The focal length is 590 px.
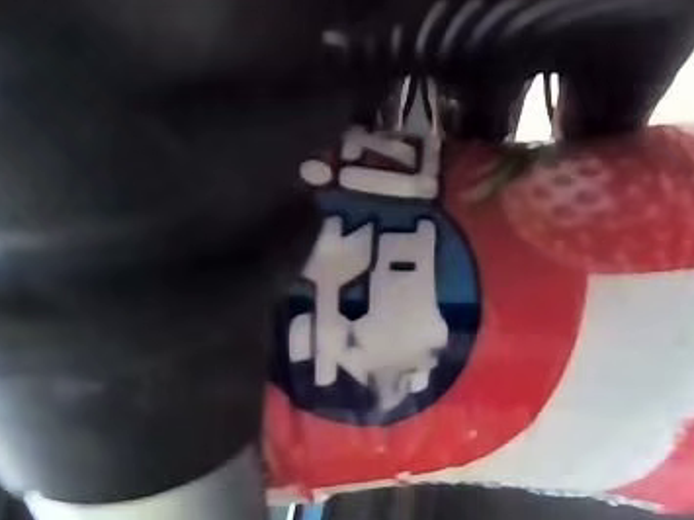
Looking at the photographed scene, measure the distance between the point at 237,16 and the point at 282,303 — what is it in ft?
0.123

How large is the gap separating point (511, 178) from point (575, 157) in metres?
0.011

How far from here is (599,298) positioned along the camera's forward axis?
0.088 metres

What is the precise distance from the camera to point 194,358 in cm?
6.3

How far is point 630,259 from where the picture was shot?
0.293ft

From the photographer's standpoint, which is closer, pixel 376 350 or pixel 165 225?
pixel 165 225

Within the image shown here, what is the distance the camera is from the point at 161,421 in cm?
6.3

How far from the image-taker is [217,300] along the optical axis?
0.060 metres

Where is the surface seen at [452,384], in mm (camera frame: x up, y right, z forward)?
(-18, 16, 85)

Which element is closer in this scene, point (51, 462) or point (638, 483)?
point (51, 462)

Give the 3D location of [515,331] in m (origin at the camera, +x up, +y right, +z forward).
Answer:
(-0.011, 0.025, 0.086)

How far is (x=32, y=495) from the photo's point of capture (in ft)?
0.225

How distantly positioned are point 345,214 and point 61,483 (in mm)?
50

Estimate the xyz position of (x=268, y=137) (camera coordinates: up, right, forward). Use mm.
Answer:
(11, -7, 58)

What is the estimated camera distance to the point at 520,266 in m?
0.089

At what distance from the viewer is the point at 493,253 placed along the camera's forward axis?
0.089m

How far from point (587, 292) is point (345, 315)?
3.7 centimetres

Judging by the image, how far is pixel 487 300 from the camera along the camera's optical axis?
0.087 m

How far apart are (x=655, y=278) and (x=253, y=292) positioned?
0.205ft

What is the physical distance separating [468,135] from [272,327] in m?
0.052
